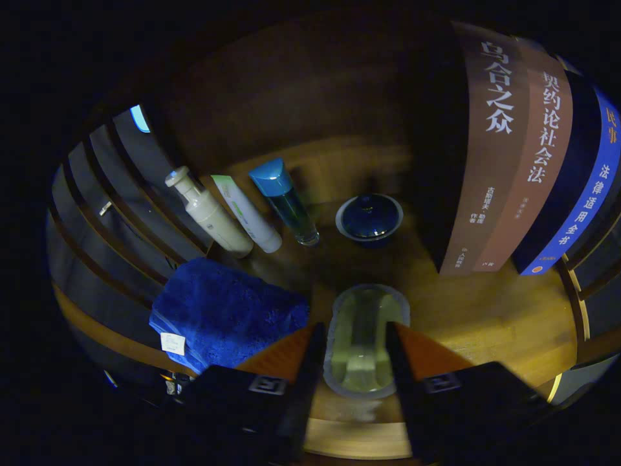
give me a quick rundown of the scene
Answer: A dim wide-angle view of a wooden surface with a blue towel, a white pump bottle, a couple of tube-like toiletries and a dark blue round item towards the back. Some thick books stand upright on the right, and a clear greenish container sits at the front between the gripper fingers.
So how far away from us is the wooden countertop @ x=493, y=323 in this picture?
Answer: Approx. 12.9 cm
distance from camera to the folded blue towel @ x=229, y=310?
Answer: Approx. 18.2 cm
Give the depth of the surface at x=518, y=215 relative to the camera.
Answer: Approx. 9.7 cm
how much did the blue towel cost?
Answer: Can't tell, nothing in the photo shows what the towel cost.
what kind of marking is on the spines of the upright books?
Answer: They have Chinese characters printed vertically down the spines.
